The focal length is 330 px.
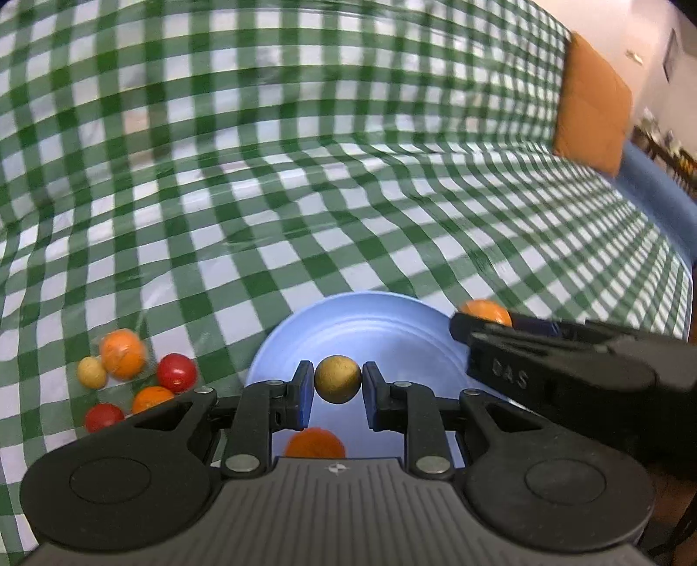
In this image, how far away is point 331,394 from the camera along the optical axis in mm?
138

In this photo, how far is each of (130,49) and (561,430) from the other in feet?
1.542

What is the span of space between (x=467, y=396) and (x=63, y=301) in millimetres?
338

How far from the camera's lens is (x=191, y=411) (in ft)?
0.253

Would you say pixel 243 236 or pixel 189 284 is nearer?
pixel 189 284

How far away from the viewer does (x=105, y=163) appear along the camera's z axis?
0.310m

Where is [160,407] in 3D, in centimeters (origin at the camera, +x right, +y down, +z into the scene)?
(-5.1, 3.3, 7.7)

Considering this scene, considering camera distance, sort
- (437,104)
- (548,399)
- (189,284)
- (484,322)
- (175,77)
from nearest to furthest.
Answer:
(548,399)
(484,322)
(189,284)
(175,77)
(437,104)

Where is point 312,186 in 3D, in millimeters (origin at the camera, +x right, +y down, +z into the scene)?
(-34, -127, 384)

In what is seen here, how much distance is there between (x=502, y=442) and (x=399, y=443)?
0.553ft

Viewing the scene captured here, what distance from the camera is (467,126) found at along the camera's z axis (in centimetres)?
57.1

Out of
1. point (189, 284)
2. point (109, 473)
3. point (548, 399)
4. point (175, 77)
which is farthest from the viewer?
point (175, 77)

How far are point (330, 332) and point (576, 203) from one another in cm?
65.2

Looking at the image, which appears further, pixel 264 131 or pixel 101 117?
pixel 264 131

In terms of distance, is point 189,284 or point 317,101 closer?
point 189,284

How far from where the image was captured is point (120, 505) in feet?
0.126

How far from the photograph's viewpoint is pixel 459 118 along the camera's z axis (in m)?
0.550

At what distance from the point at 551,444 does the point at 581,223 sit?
64.9 cm

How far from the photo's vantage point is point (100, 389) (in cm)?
19.8

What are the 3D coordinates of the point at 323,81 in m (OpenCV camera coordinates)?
(-0.025, -0.304, 0.399)

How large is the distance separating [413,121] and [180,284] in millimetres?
476

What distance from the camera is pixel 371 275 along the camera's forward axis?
314 millimetres

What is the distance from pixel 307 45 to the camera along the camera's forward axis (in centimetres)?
35.5
